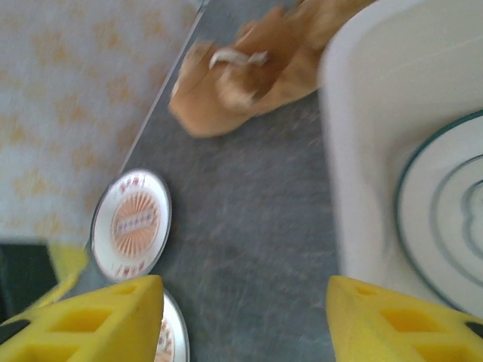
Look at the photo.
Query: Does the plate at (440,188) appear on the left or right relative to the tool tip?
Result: Right, I think.
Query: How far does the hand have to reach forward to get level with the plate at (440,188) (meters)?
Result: Looks like 0.150 m.
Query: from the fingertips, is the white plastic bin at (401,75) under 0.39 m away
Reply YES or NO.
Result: YES
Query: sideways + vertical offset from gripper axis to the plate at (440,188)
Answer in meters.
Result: It's 0.165 m right and 0.044 m down.
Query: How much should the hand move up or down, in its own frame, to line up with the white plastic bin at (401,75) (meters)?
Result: Move 0.048 m up.
